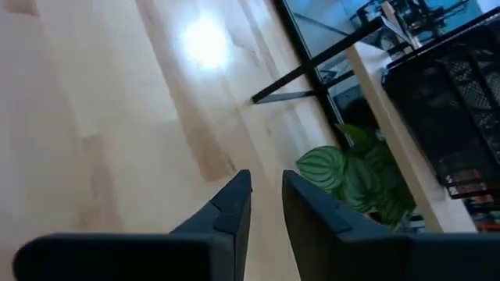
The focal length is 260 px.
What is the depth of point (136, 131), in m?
0.223
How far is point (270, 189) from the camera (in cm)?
31.7
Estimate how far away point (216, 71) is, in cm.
32.7
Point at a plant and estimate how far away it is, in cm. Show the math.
Location: (356, 174)
Opposite edges: (333, 146), (399, 219)
Span in pixels = sqrt((399 - 333)**2 + (219 - 146)**2) = 98 px
Physical span ~ 12.6 cm
Distance from the camera = focal length * physical span / span in pixels = 260 * 12.6 / 98 = 33.4 cm
